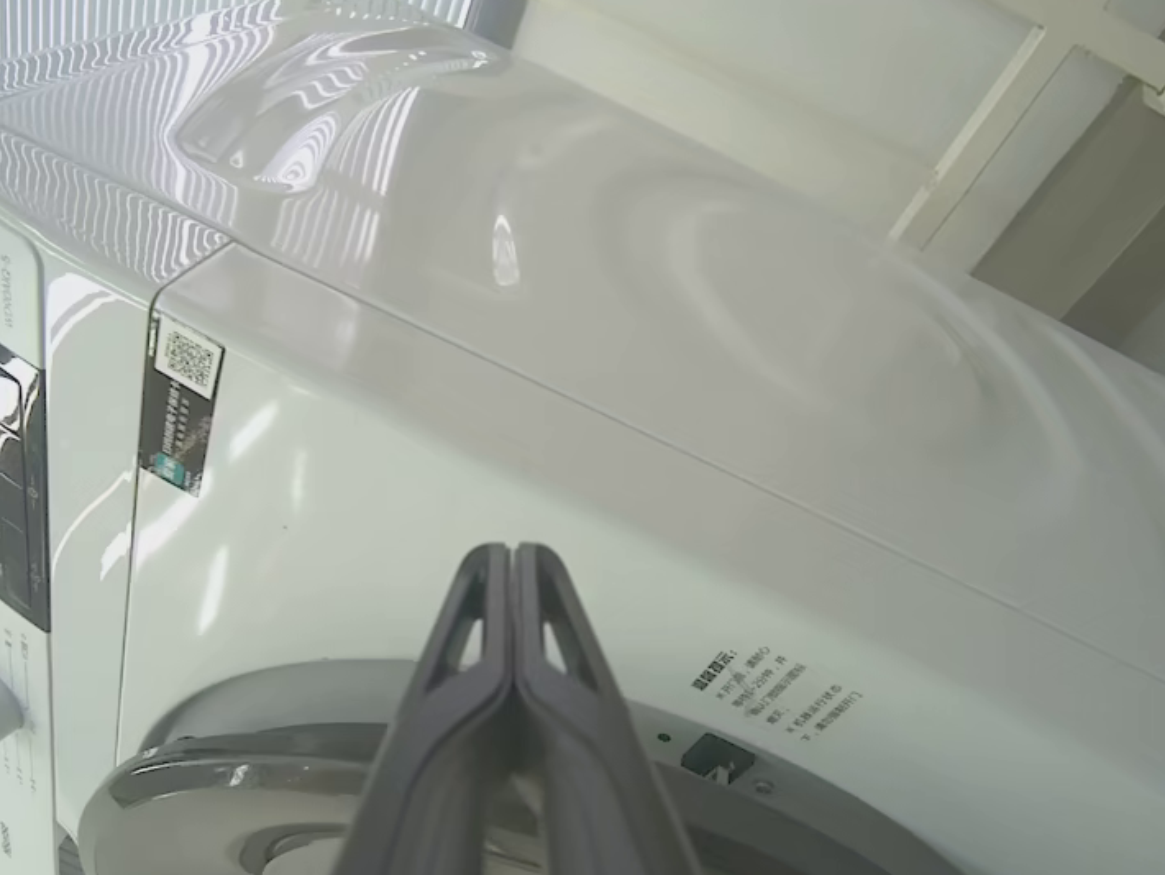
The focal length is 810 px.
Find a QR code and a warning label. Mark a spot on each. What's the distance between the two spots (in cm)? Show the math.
QR code: pixel (189, 353), depth ≈ 24.7 cm
Warning label: pixel (765, 682), depth ≈ 25.5 cm
Difference across the image ≈ 20.7 cm
Depth difference = 25.5 - 24.7 = 0.8 cm
Distance = sqrt(difference across the image^2 + depth difference^2) = sqrt(20.7^2 + 0.8^2) = 20.7 cm
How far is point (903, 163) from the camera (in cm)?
102.2
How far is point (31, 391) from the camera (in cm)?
28.1
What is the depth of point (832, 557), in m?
0.258
